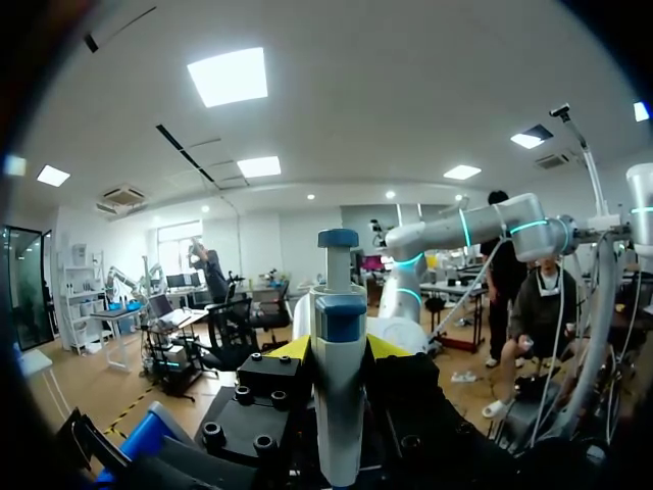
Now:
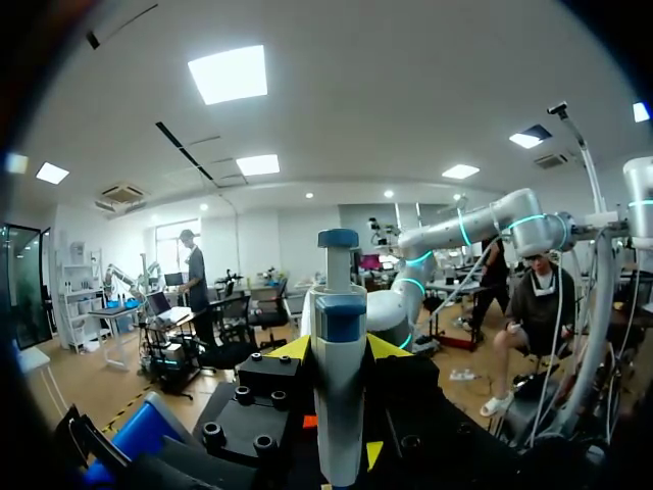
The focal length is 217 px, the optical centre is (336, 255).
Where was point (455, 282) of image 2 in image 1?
[457, 283]
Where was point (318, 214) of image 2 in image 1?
[320, 216]
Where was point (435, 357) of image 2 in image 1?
[436, 359]
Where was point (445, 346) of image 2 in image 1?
[446, 347]
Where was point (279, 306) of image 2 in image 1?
[280, 308]
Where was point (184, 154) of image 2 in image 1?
[184, 156]
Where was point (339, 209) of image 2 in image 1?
[341, 211]
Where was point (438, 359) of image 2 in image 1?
[439, 361]
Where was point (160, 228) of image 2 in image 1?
[162, 229]
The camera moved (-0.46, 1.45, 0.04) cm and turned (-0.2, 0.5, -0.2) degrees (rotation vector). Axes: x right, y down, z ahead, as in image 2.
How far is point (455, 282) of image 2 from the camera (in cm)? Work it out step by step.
Same point in image 1: (457, 283)
Lens distortion: too large to triangulate
Estimated depth ≈ 235.8 cm
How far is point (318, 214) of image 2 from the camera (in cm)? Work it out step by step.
Same point in image 1: (320, 216)
Lens distortion: small
With the camera's turn undone = (320, 216) rotated by (0.2, -0.5, 0.2) degrees = (318, 215)
Parallax in y = 215 - 214 = 1 px, too small to triangulate
Estimated depth ≈ 544.0 cm
